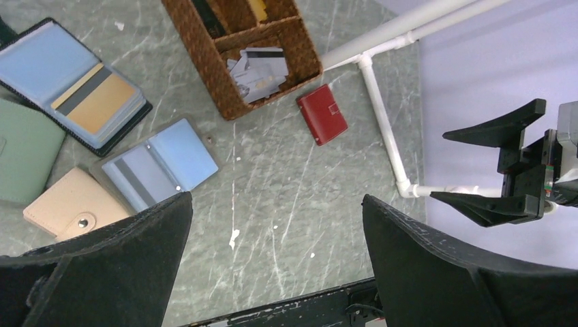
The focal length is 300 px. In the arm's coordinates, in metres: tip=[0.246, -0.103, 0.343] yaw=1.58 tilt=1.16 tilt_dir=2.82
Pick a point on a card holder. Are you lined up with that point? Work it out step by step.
Card holder: at (180, 146)
Spot straight below the gripper: (143, 205)
Offset right in the image ≈ 0.041 m
Offset up in the image ≈ 0.088 m
Image right, in the arm's axes = (cos(yaw), sin(yaw)) = (cos(1.58), sin(1.58)) = (-0.009, 1.000)
Image up, in the arm's axes = (-sin(yaw), cos(yaw)) = (-1.000, -0.009)
Move = offset right × image right + offset up × image up = 0.041 × (-0.009, 1.000) + 0.088 × (-1.000, -0.009) = (-0.088, 0.040) m
Goal = tip + move = (0.246, -0.103) + (-0.088, 0.040) = (0.158, -0.063) m
Length of the move = √((-0.088)² + 0.040²) = 0.097 m
Lined up (within 0.02 m)? 0.097 ≥ 0.02, so no
